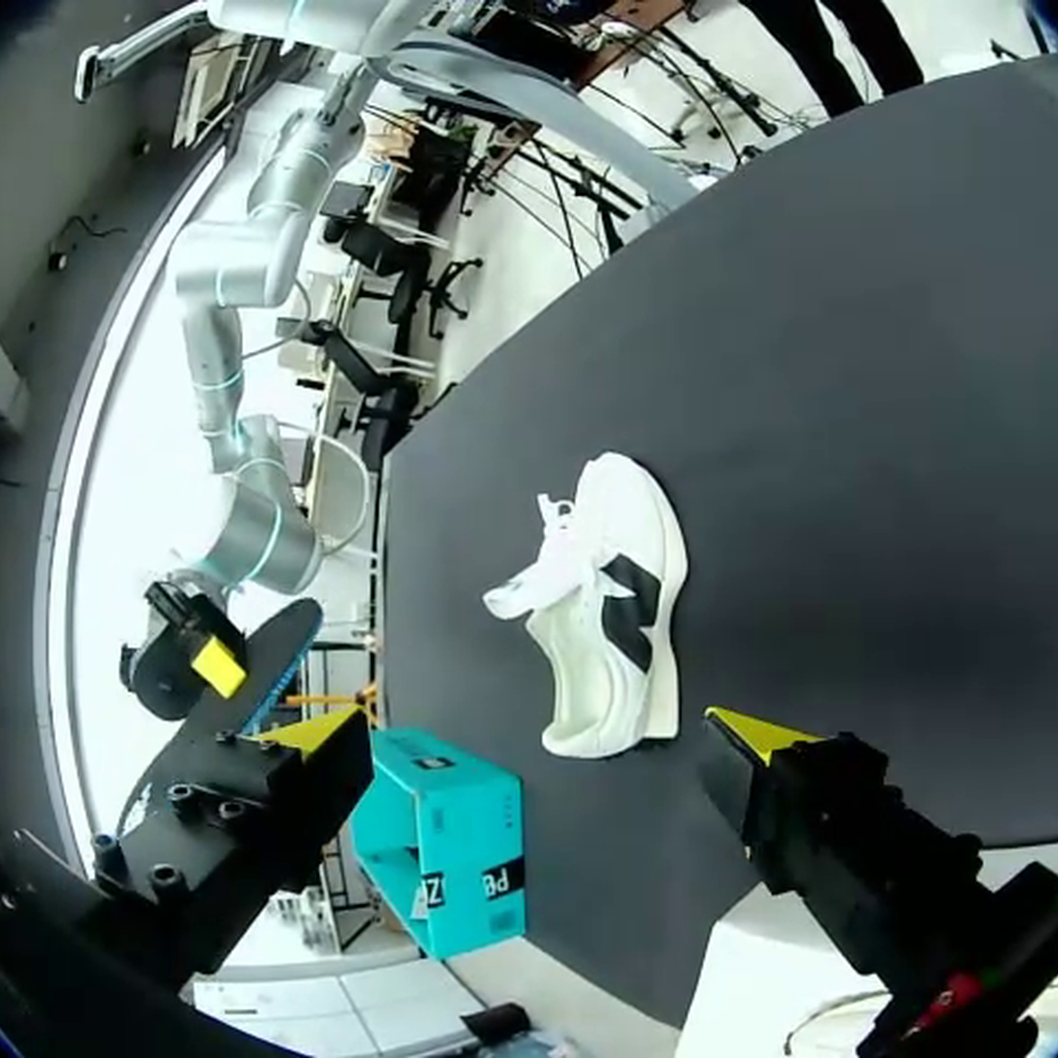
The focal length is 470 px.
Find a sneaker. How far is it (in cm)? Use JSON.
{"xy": [602, 583], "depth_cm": 39.5}
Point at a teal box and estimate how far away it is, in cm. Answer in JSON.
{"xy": [437, 825], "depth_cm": 49.9}
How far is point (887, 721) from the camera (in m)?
0.246
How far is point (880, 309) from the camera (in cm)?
26.8
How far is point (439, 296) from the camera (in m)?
2.971
